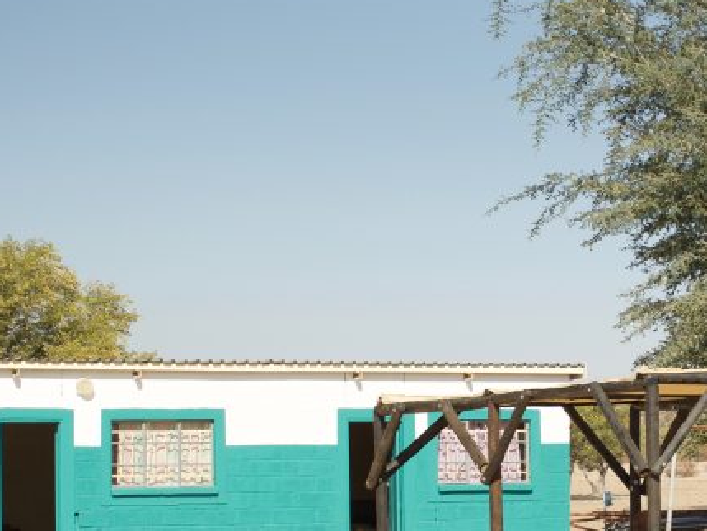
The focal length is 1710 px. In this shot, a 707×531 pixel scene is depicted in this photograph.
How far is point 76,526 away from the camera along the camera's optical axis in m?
20.6

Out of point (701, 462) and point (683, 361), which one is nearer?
point (683, 361)

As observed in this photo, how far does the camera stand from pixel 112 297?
44.6 meters

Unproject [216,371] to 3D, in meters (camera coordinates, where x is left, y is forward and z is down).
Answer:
(1.67, 21.06, 1.31)

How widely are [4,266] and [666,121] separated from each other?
1814 cm

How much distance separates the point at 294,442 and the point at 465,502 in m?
2.32

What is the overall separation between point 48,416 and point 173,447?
155cm

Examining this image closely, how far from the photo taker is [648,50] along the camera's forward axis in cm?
3080

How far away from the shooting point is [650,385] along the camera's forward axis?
11.0 metres

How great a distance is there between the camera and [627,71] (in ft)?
100

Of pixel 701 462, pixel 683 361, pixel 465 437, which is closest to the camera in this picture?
pixel 465 437

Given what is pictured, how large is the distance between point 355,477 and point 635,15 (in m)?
10.3

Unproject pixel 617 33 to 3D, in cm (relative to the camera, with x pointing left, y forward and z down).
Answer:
(-479, 3097, -421)

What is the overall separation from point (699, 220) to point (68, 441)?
13.6 meters

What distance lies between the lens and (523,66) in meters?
31.0

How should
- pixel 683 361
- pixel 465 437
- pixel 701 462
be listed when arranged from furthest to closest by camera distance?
pixel 701 462
pixel 683 361
pixel 465 437

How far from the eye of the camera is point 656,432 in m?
11.0

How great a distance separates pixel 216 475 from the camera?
21.0 metres

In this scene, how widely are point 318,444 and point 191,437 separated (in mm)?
1565

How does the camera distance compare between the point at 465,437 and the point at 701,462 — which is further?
the point at 701,462

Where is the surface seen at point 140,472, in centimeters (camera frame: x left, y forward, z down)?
(258, 2091, 252)

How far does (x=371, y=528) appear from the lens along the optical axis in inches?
1019
